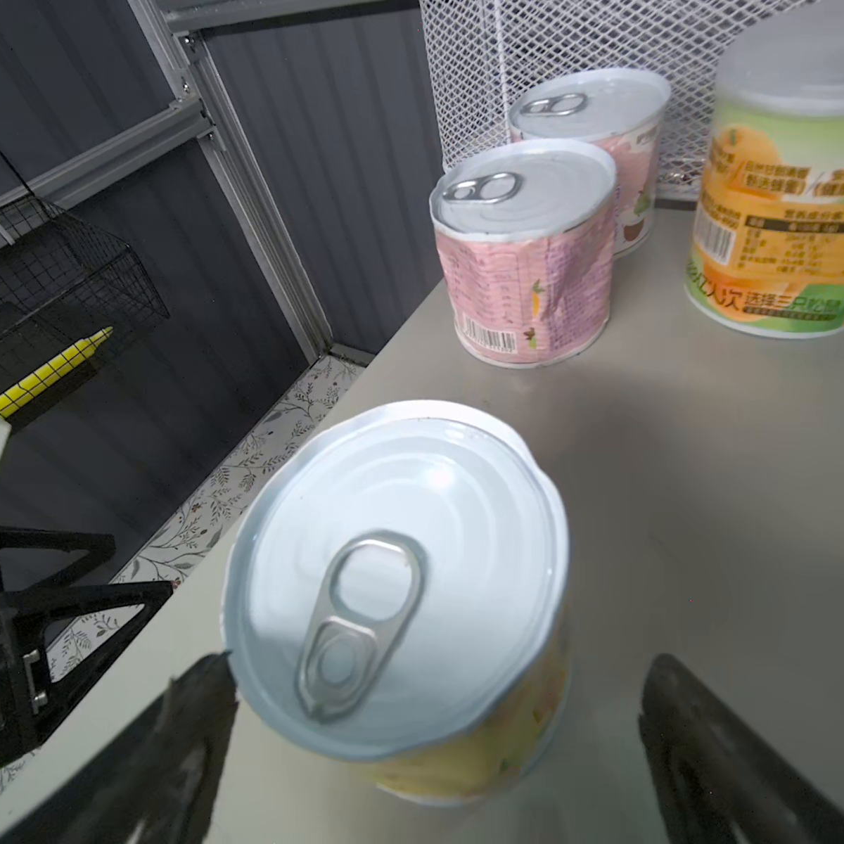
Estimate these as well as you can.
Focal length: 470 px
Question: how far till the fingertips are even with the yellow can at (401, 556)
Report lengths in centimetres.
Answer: 1.5 centimetres

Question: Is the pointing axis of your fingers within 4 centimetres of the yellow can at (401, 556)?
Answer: Yes

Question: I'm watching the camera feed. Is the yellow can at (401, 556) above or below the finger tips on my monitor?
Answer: Above

